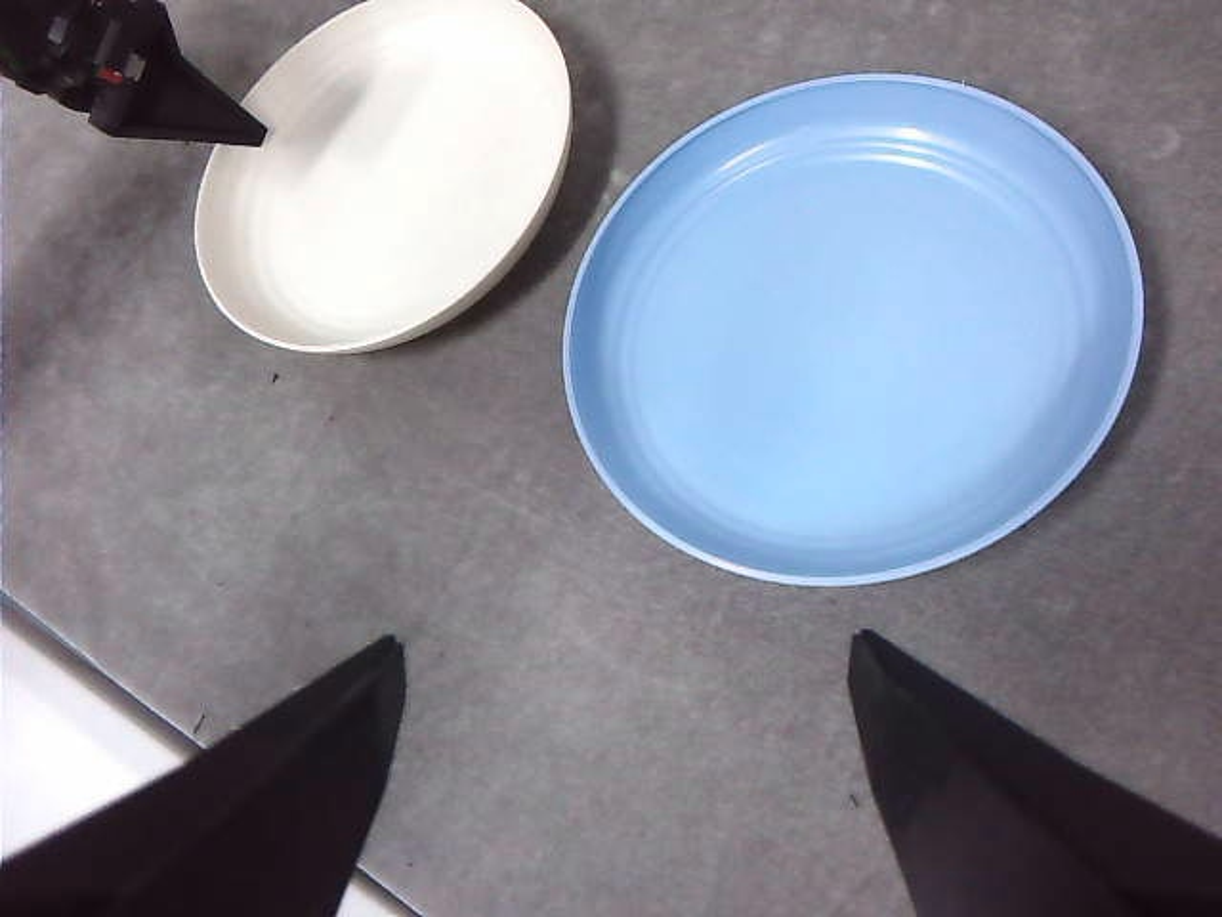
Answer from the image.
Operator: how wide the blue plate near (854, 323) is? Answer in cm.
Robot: 19.7 centimeters.
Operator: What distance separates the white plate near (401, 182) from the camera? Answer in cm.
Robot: 42.4 centimeters.
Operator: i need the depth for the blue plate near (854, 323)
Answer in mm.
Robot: 326 millimeters.
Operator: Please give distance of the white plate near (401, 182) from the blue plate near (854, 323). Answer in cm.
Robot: 23.5 centimeters.
